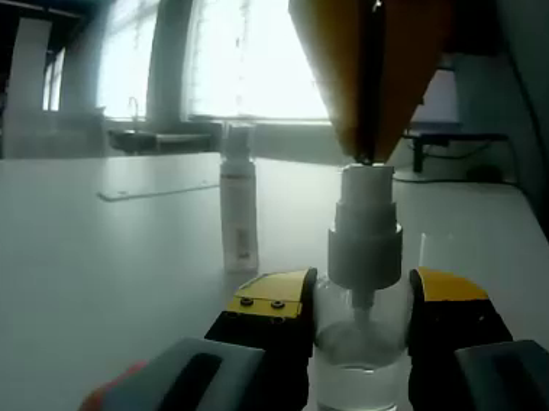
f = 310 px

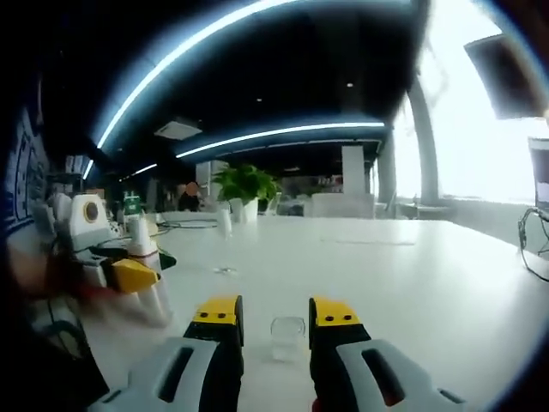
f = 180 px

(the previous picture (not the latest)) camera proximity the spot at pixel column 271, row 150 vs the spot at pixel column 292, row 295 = spot at pixel column 292, row 295
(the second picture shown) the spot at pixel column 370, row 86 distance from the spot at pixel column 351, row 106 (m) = 0.7
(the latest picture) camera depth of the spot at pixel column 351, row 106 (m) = 2.9
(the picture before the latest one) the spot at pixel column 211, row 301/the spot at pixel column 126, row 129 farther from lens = spot at pixel column 126, row 129
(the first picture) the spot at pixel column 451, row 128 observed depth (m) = 1.0
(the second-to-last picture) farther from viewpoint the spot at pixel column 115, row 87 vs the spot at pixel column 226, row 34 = spot at pixel column 115, row 87
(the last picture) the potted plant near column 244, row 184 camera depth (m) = 0.9
